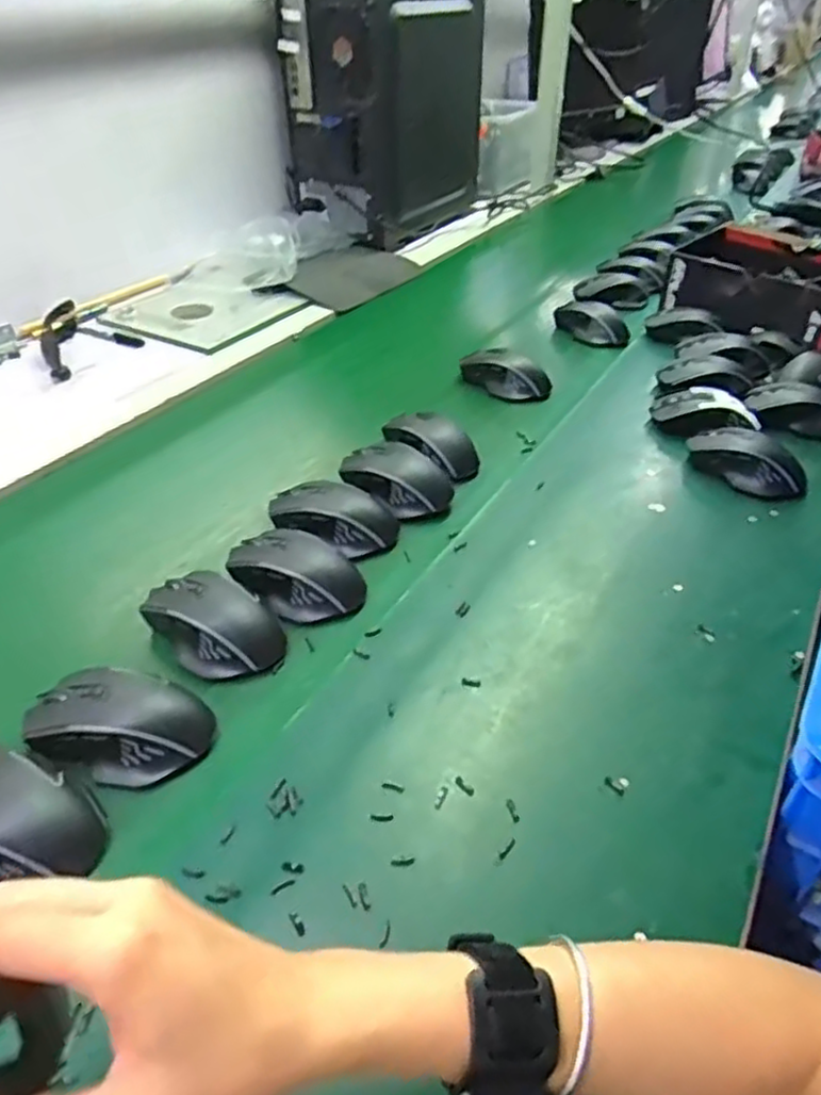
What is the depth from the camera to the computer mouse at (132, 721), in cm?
47.7
